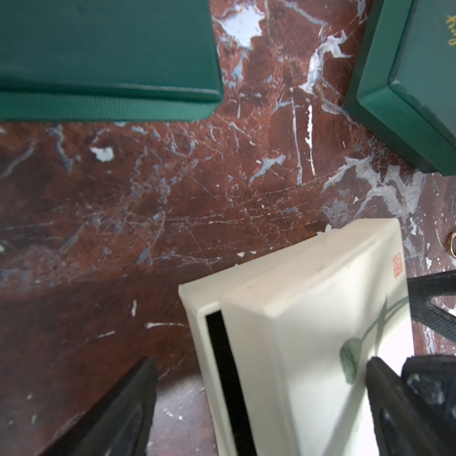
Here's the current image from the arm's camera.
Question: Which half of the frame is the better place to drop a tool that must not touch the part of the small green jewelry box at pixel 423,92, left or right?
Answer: left

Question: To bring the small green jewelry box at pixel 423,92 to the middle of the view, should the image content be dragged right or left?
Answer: left

